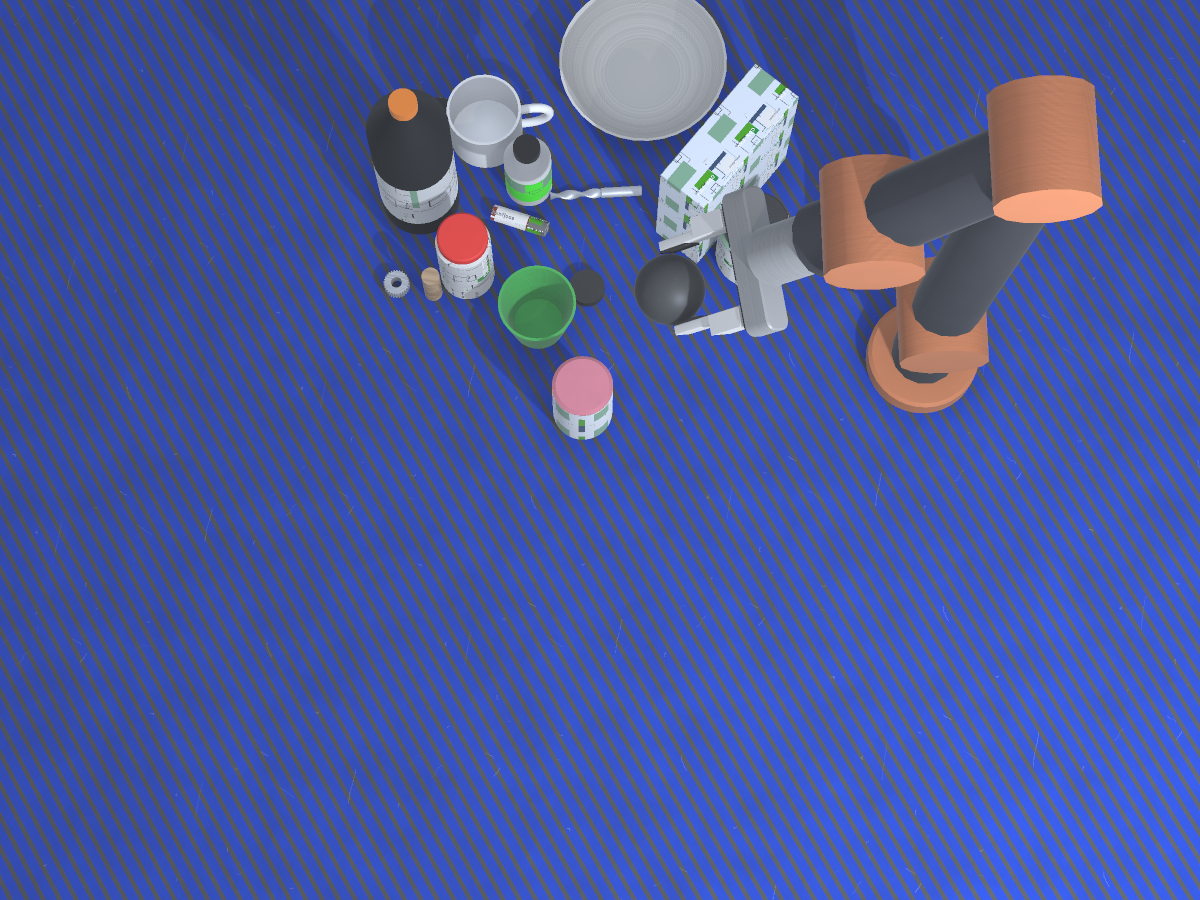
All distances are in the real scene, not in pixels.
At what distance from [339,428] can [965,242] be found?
808 mm

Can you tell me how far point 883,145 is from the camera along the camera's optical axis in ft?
10.010

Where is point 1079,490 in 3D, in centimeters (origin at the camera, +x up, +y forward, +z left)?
(-4.5, 296.2, -53.3)

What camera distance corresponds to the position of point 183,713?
9.523 ft

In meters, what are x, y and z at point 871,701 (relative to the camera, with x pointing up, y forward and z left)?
(-0.274, 2.909, -0.296)

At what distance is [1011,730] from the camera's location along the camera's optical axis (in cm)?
290.3

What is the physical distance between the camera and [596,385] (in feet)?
9.386

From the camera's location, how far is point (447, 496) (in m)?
2.958

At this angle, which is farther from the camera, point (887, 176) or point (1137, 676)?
point (1137, 676)

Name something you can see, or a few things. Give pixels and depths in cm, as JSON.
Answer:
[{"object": "cap", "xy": [588, 287], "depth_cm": 299.8}, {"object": "cup", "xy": [537, 305], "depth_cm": 300.3}]

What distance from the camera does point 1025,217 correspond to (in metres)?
2.320

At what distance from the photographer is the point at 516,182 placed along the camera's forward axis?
296.0 cm

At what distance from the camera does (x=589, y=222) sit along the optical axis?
302.9cm

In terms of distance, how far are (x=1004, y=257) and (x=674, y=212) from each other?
522 mm

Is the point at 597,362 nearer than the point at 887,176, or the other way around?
the point at 887,176

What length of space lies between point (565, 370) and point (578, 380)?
0.018 m

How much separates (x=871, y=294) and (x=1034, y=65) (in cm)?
33.6
